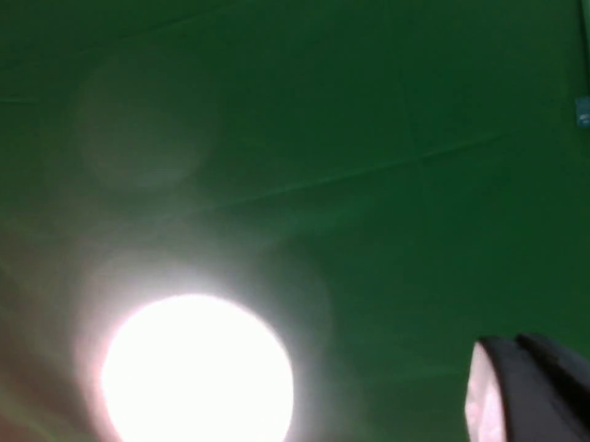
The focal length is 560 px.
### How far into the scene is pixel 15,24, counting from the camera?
Pixel 15,24 is at a depth of 77.8 centimeters.

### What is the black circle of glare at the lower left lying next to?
The glare is white, not black; it's beside green.

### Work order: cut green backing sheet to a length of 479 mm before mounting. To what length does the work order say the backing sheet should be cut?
The work order says to cut it to 479 mm.

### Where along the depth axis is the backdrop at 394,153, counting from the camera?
From the viewpoint of this photo, the backdrop at 394,153 is 62.1 centimeters away.

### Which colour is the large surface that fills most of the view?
The large surface is dark green.

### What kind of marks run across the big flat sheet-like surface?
Faint crease-like lines run across it.

